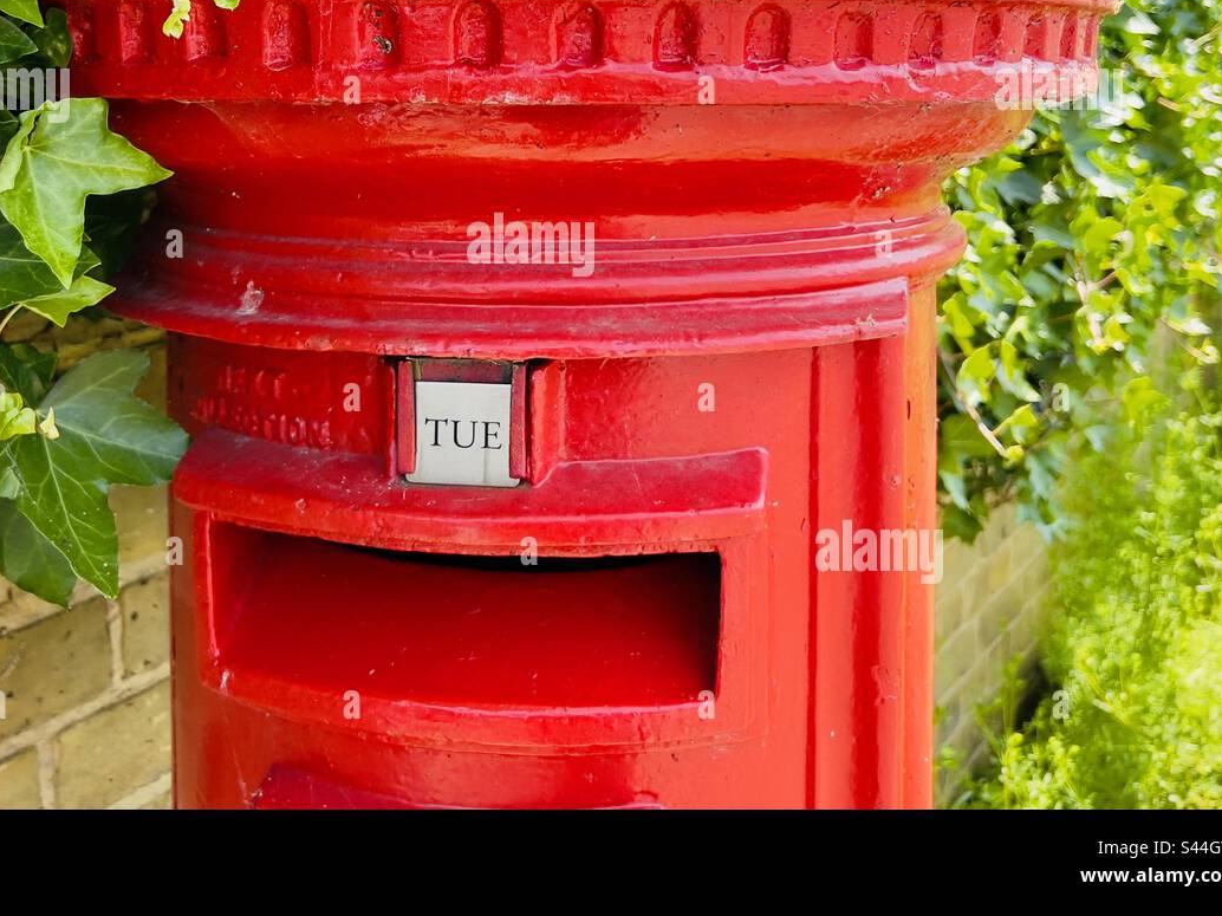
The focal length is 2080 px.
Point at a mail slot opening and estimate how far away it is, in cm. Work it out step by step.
Pixel: (463, 624)
Edge pixels: (214, 611), (716, 638)
Span in pixels = √((716 - 214)² + (638 - 611)²) = 503 px
Physical span ≈ 27.9 cm
Distance = focal length × physical span / span in pixels = 2080 × 27.9 / 503 = 115.4 cm
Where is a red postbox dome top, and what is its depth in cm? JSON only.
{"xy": [596, 1], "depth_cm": 97.1}
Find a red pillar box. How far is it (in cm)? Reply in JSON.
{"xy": [570, 335], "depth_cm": 104.3}
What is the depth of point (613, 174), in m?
1.037
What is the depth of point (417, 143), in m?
1.018
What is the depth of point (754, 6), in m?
0.987
